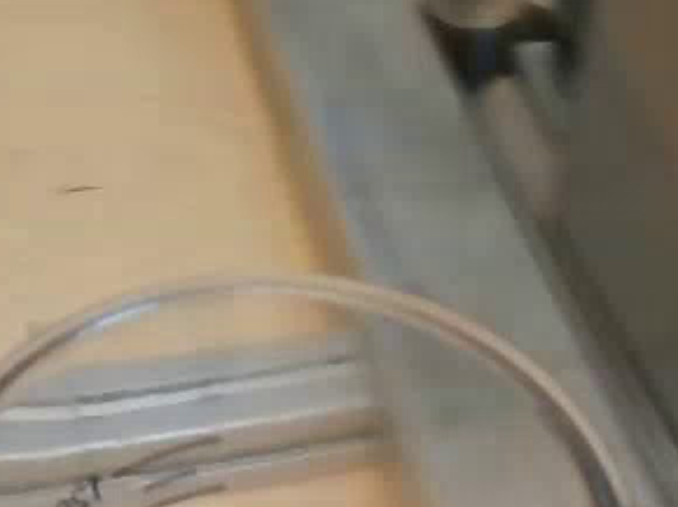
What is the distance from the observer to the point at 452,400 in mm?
116

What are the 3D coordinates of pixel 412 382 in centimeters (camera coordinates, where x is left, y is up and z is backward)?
(-0.6, -1.1, -11.9)

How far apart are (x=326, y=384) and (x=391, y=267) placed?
274mm

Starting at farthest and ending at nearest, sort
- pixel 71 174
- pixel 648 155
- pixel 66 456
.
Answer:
pixel 71 174, pixel 648 155, pixel 66 456

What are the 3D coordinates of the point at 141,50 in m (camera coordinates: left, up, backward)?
(0.078, 0.080, -0.558)

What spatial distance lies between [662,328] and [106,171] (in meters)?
0.226

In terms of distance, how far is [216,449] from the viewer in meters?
0.126

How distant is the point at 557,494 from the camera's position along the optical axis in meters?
0.110

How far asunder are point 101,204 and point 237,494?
14.57 inches

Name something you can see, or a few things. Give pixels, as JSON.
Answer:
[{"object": "glass", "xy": [244, 505]}]

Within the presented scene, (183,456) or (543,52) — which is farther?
(543,52)

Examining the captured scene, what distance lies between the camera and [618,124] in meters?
0.362

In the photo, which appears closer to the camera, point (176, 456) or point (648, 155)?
point (176, 456)

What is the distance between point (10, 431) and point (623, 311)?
28.1 centimetres

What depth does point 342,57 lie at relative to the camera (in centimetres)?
47.2

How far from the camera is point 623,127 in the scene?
0.361 meters

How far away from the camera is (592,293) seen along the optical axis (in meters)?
0.389

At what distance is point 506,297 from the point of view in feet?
1.278
